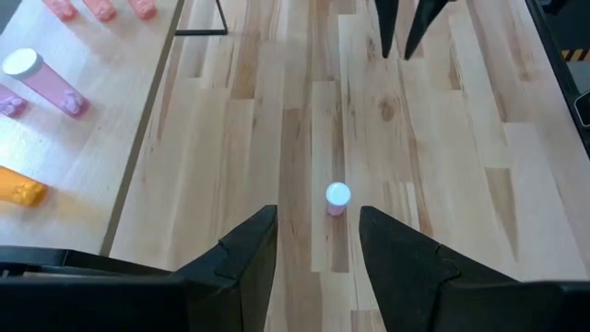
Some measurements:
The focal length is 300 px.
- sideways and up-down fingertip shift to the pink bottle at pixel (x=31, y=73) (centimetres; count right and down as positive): -24.1, -4.5
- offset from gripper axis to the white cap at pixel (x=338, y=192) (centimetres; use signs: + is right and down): 3.5, 8.0
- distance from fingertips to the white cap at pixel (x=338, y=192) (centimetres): 21.9
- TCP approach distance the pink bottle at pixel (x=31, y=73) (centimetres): 17.2
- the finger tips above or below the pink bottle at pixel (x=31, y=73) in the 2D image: below
